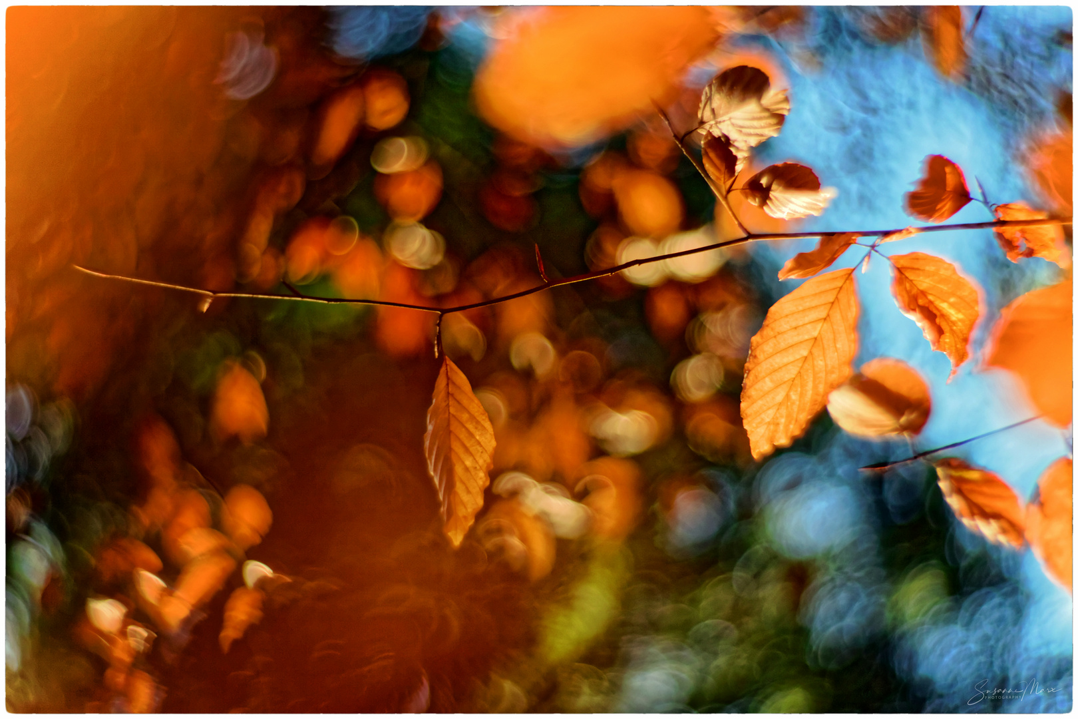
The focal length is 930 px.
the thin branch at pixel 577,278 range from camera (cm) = 31
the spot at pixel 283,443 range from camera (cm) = 31
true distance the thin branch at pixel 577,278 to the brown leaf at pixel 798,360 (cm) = 8
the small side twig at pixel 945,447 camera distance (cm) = 31
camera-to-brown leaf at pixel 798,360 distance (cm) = 29
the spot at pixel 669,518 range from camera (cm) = 31
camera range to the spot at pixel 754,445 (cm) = 30
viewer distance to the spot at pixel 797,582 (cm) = 31
